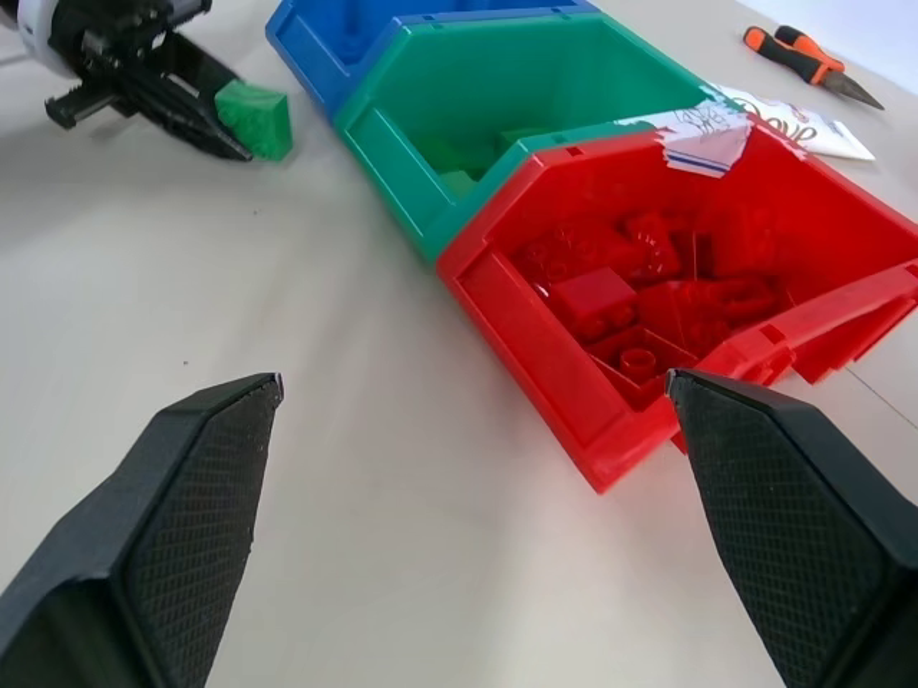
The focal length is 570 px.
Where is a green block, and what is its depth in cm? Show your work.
Position in the image: (256, 115)
Edges: (237, 138), (282, 93)
Size in the image = √((282 − 237)² + (138 − 93)²) = 64 px
True size ≈ 3.4 cm
Depth = focal length × true size / size in the image = 570 × 3.4 / 64 = 30.3 cm
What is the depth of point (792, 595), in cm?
6.8
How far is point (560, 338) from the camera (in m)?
0.214
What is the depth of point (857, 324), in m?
0.233
